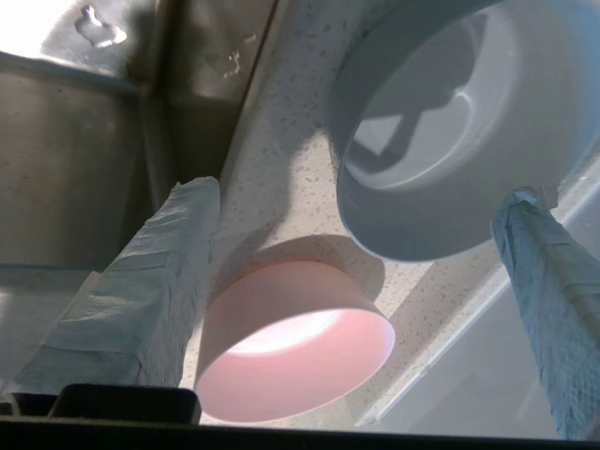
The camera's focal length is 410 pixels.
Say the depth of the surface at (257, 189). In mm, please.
About 204 mm.
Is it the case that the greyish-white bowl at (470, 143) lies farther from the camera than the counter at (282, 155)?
Yes.
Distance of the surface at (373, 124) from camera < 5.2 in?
No.
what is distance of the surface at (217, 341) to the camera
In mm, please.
About 223 mm.
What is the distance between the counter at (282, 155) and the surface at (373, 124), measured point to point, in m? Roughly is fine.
About 0.05 m.
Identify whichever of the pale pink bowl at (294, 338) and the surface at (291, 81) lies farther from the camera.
The pale pink bowl at (294, 338).
